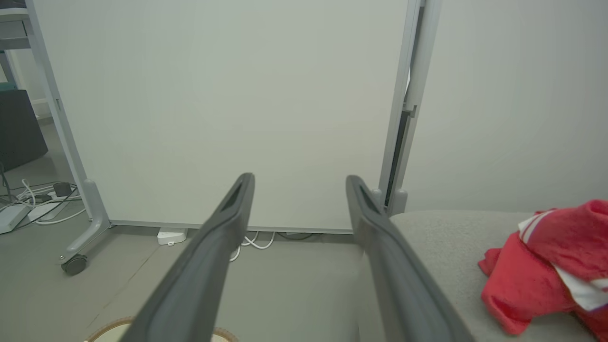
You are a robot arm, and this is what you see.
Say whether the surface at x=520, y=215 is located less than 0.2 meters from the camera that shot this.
Nope
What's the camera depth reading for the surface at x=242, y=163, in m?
0.72
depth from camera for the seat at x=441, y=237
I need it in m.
0.36
